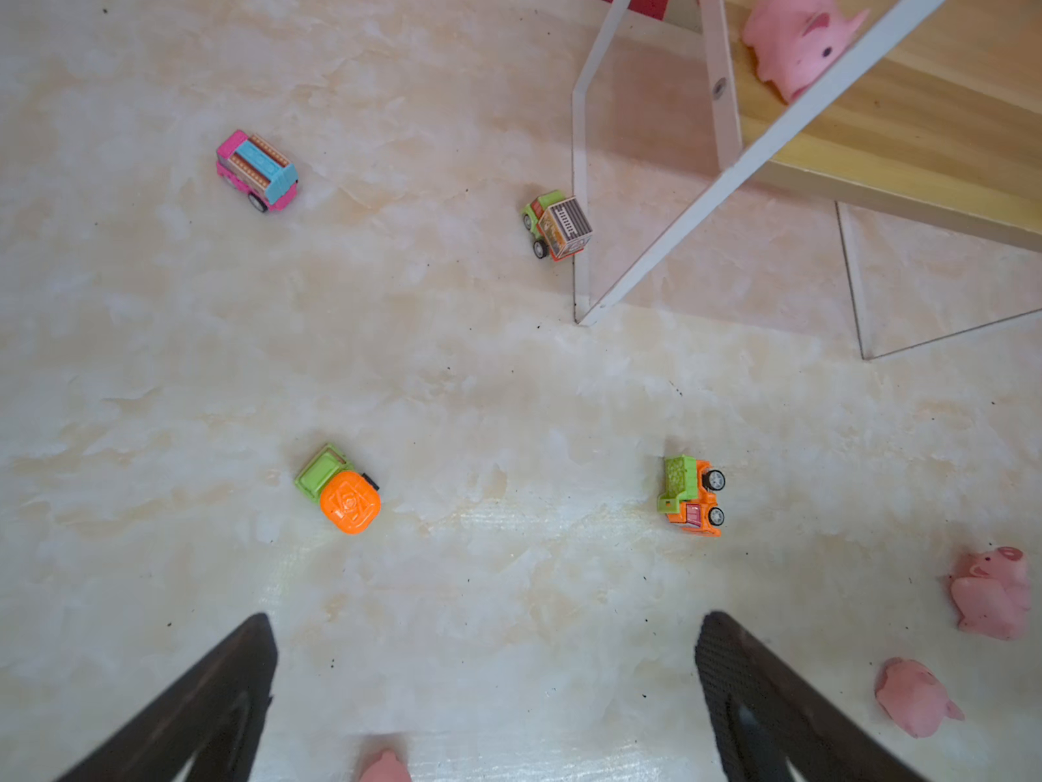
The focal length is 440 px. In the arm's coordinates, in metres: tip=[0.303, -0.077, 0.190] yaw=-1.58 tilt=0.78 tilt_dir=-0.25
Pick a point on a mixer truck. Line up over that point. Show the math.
Mixer truck: at (339, 487)
Spot straight below the gripper: (416, 561)
Gap right in the image: about -0.044 m
Gap up in the image: about 0.038 m
Image right, in the arm's axes = (cos(yaw), sin(yaw)) = (cos(-1.58), sin(-1.58)) = (-0.009, -1.000)
Image up, in the arm's axes = (-sin(yaw), cos(yaw)) = (1.000, -0.009)
Move = gap right * image right + gap up * image up = -0.044 * (-0.009, -1.000) + 0.038 * (1.000, -0.009) = (0.038, 0.044) m
New position = tip + move = (0.303, -0.077) + (0.038, 0.044) = (0.341, -0.033) m
Length of the move = sqrt(0.038^2 + 0.044^2) = 0.058 m
Lined up to begin with (within 0.02 m)? 0.058 >= 0.02, so no
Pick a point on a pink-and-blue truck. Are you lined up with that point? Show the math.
Pink-and-blue truck: at (256, 170)
Spot straight below the gripper: (416, 561)
Gap right in the image: about -0.106 m
Gap up in the image: about 0.210 m
Image right, in the arm's axes = (cos(yaw), sin(yaw)) = (cos(-1.58), sin(-1.58)) = (-0.009, -1.000)
Image up, in the arm's axes = (-sin(yaw), cos(yaw)) = (1.000, -0.009)
Move = gap right * image right + gap up * image up = -0.106 * (-0.009, -1.000) + 0.210 * (1.000, -0.009) = (0.211, 0.104) m
New position = tip + move = (0.303, -0.077) + (0.211, 0.104) = (0.514, 0.027) m
Length of the move = sqrt(0.211^2 + 0.104^2) = 0.235 m
Lined up (within 0.02 m)? 0.235 >= 0.02, so no
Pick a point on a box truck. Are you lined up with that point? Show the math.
Box truck: at (555, 223)
Spot straight below the gripper: (416, 561)
Gap right in the image: about 0.085 m
Gap up in the image: about 0.206 m
Image right, in the arm's axes = (cos(yaw), sin(yaw)) = (cos(-1.58), sin(-1.58)) = (-0.009, -1.000)
Image up, in the arm's axes = (-sin(yaw), cos(yaw)) = (1.000, -0.009)
Move = gap right * image right + gap up * image up = 0.085 * (-0.009, -1.000) + 0.206 * (1.000, -0.009) = (0.205, -0.087) m
New position = tip + move = (0.303, -0.077) + (0.205, -0.087) = (0.508, -0.164) m
Length of the move = sqrt(0.205^2 + (-0.087)^2) = 0.223 m
Lined up (within 0.02 m)? 0.223 >= 0.02, so no
